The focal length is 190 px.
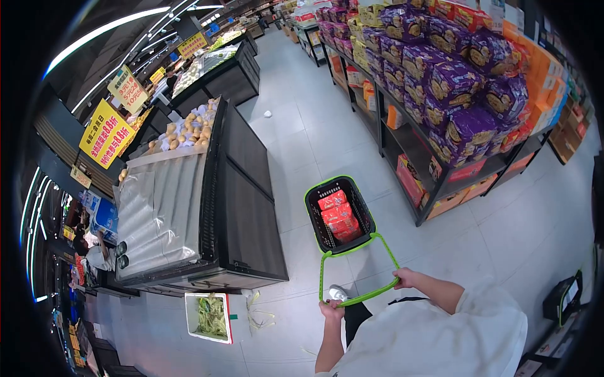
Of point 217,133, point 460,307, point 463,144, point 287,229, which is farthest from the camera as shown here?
point 287,229

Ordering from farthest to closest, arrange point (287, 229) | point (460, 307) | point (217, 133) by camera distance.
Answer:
point (287, 229) > point (217, 133) > point (460, 307)

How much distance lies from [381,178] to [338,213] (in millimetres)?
733

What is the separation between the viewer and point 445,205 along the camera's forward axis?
113.5cm

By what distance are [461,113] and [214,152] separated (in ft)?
4.715

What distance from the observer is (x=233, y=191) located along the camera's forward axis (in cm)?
126.3

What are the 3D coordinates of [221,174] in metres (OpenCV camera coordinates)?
(-0.631, -0.180, 1.196)

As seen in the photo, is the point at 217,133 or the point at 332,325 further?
the point at 217,133

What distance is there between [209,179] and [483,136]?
138.8 centimetres

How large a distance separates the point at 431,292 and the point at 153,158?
188.7cm

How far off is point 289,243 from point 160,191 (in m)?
1.224

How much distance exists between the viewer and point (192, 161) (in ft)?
3.790

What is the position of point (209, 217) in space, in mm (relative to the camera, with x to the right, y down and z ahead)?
(-577, 90, 949)

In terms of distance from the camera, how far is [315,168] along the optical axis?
213.0 cm

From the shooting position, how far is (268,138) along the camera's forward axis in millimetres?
2889

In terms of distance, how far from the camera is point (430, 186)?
105.5 centimetres

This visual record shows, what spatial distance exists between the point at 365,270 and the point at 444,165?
1090mm

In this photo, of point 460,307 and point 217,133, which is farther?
point 217,133

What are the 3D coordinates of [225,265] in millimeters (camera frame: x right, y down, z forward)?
(-477, 348, 928)

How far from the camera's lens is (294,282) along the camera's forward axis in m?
1.609

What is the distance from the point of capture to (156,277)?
1.024m

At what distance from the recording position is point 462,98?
48.5 cm
